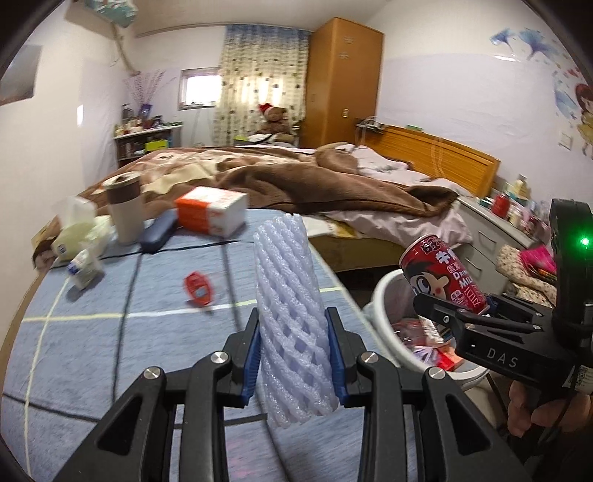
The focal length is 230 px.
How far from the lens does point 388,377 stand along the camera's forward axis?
6.3cm

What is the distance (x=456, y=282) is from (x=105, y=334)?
1.266ft

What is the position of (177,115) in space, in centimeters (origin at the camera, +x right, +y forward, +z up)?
(-134.9, 203.7, 163.2)

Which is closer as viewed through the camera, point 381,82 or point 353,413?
point 353,413

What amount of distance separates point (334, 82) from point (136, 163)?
178.1cm

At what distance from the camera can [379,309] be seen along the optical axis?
0.302 meters

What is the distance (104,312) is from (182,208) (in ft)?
0.848

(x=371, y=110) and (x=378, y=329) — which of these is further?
(x=371, y=110)

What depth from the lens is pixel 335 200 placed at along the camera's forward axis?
771mm

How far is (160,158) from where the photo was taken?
1.250 meters

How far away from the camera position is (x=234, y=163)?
1.030 meters

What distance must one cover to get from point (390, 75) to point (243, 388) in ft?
8.138

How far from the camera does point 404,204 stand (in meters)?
0.817

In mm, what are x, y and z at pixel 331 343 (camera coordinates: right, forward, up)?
(16, 89, -36)

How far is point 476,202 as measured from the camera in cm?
76.0

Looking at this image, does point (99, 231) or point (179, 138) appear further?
point (179, 138)

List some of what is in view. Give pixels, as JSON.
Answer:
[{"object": "foam net", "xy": [289, 296]}]

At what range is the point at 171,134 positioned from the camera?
1881 mm
